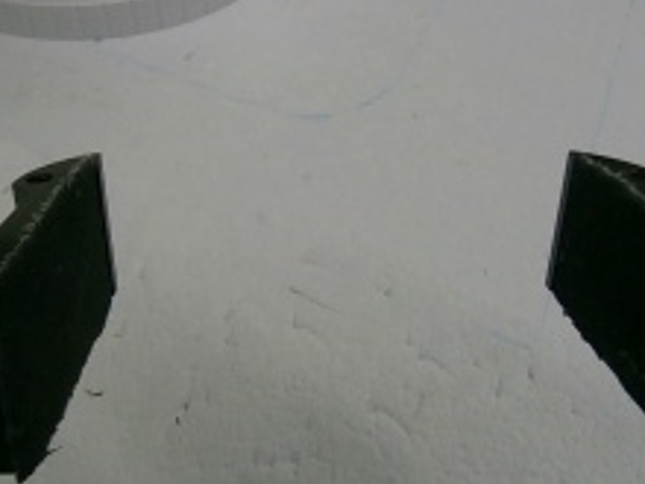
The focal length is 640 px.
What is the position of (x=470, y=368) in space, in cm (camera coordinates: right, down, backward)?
(3.7, 3.1, -16.3)

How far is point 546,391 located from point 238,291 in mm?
82

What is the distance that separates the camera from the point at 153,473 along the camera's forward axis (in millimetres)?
142

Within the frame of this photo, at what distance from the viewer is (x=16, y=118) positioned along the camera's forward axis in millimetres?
211

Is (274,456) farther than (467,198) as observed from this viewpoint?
No

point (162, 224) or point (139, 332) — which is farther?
point (162, 224)

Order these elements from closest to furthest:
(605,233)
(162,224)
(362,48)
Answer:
(605,233) < (162,224) < (362,48)

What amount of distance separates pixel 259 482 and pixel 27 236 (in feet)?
0.282

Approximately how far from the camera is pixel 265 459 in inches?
5.74

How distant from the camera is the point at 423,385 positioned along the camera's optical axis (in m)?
0.159

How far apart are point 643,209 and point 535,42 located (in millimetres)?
175

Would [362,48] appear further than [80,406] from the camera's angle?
Yes

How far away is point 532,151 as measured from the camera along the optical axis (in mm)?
212

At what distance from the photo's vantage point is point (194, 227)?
0.186m

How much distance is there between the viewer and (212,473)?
0.143 metres

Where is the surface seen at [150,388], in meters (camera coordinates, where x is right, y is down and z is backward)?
(-0.042, 0.036, -0.154)

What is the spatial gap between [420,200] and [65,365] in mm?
129

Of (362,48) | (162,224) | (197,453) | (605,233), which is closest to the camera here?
(605,233)

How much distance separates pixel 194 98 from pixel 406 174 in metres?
0.079

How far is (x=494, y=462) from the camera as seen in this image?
148mm

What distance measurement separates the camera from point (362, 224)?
189 mm

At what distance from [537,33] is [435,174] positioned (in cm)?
9.1

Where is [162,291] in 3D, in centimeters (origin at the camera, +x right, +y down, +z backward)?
(-4.4, 1.4, -17.2)
